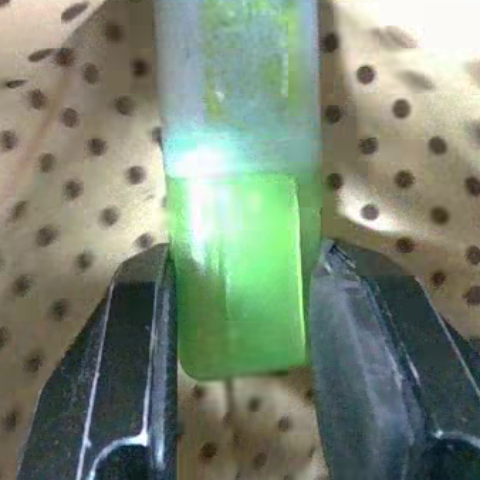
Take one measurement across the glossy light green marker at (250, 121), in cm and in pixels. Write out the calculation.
Actual size ≈ 2.5 cm
Endpoints: (163, 125), (318, 118)
Apparent size = √((318 − 163)² + (125 − 118)²) = 155 px
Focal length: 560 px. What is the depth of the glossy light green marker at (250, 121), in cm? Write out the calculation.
Depth = focal length × actual size / apparent size = 560 × 2.5 / 155 = 9.0 cm
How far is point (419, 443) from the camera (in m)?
0.060
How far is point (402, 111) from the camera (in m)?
0.106
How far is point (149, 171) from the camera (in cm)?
11.3
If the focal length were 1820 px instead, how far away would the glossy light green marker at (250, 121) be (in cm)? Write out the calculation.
Depth = focal length × actual size / apparent size = 1820 × 2.5 / 155 = 29.4 cm
